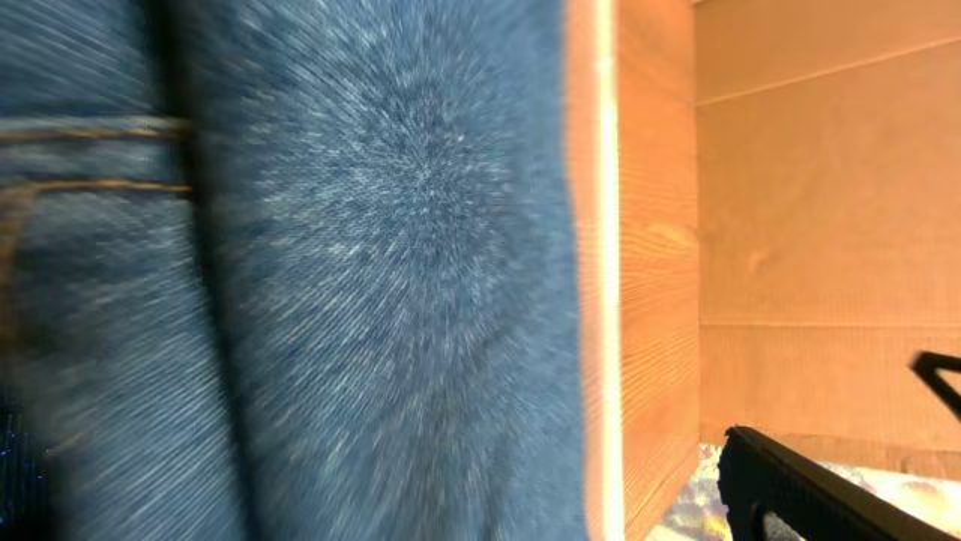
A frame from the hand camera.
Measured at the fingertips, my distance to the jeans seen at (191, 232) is 175 millimetres.
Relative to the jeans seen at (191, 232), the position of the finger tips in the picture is lower.
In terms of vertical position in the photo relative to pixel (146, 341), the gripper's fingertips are further down.
